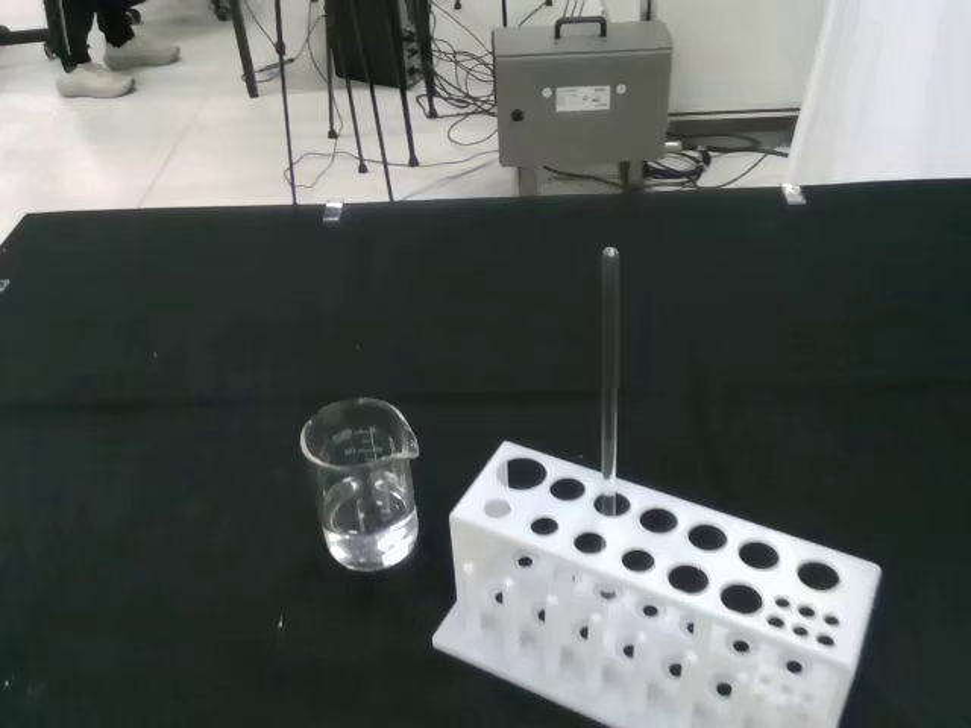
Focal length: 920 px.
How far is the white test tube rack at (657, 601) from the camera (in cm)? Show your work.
Real span ≈ 22.9 cm
Edge pixels: (452, 548), (851, 681)
Span in the image = √((851 − 452)² + (681 − 548)²) = 421 px
Distance = focal length × real span / span in the image = 920 × 22.9 / 421 = 50.0 cm
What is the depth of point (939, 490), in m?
0.66
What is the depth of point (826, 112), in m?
1.67
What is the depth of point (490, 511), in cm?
55.0
